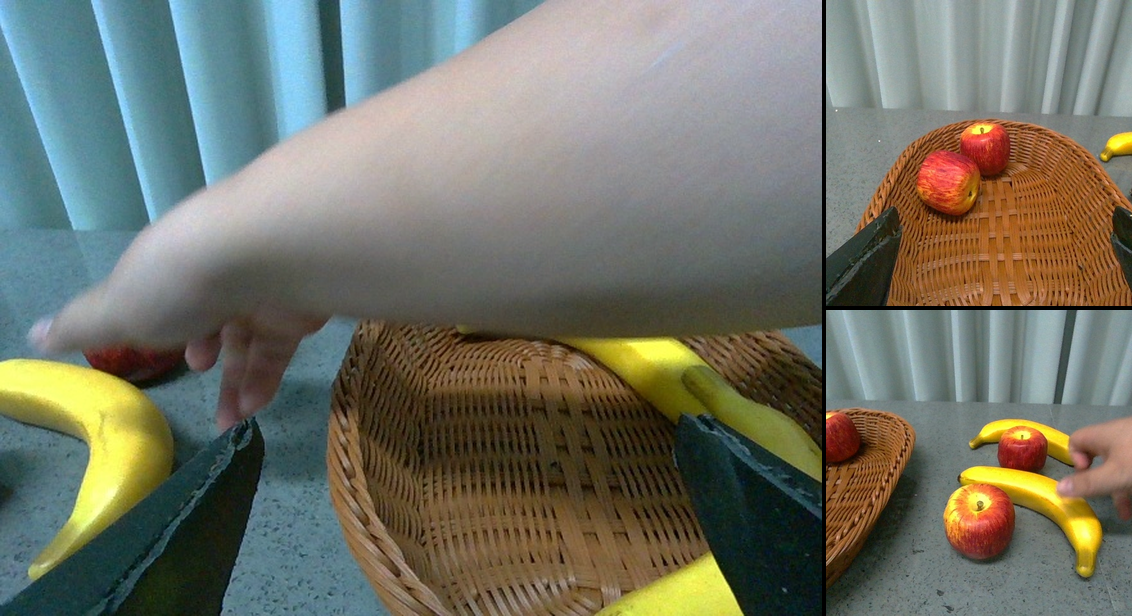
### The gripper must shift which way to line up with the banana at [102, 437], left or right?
left

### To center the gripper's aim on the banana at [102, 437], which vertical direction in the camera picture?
down

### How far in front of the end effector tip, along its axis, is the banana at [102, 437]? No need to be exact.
126 millimetres

